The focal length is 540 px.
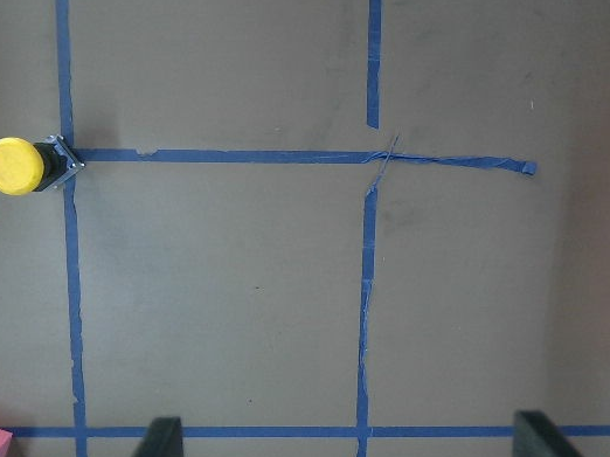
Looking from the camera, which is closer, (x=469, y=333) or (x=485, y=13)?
(x=485, y=13)

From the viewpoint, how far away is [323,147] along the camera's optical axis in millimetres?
435

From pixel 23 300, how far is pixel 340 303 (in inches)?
10.33

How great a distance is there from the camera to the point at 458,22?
0.424m

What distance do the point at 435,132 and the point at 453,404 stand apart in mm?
235

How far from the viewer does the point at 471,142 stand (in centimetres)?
43.8

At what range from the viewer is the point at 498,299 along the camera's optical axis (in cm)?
45.9

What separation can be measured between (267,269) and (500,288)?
0.197m

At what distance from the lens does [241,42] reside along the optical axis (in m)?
0.421

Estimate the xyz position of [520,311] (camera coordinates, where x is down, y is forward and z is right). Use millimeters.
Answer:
(71, 461, 183)

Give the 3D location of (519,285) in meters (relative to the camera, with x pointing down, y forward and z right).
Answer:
(0.048, 0.458, 0.181)

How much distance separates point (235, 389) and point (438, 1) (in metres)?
0.356

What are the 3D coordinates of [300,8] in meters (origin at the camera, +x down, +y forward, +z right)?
(-0.169, 0.419, -0.003)

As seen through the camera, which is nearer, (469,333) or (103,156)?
(103,156)

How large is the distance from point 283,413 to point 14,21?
15.03 inches

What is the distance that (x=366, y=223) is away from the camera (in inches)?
17.55

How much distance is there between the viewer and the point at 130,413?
18.28 inches

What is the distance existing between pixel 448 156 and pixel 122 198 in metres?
0.265

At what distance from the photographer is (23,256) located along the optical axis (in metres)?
0.441

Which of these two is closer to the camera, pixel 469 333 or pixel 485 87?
pixel 485 87

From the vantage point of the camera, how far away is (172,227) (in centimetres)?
44.1
